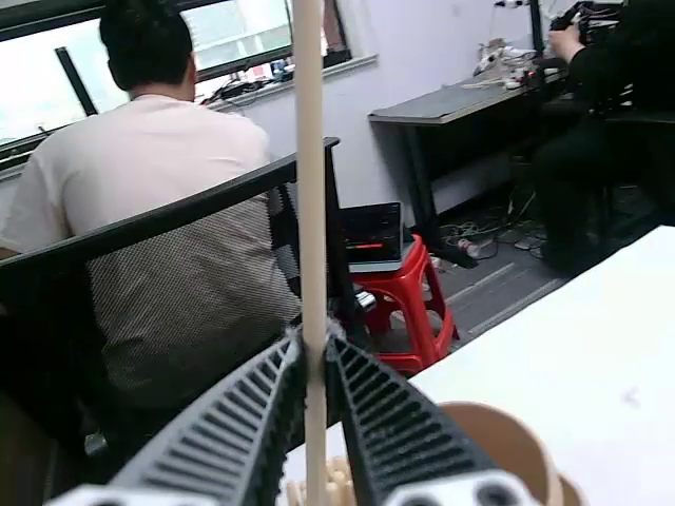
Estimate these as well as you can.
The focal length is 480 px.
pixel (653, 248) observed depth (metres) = 0.552
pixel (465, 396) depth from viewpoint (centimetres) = 43.8
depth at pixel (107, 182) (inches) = 28.2
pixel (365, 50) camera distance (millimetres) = 1915
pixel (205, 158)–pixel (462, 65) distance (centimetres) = 165.0
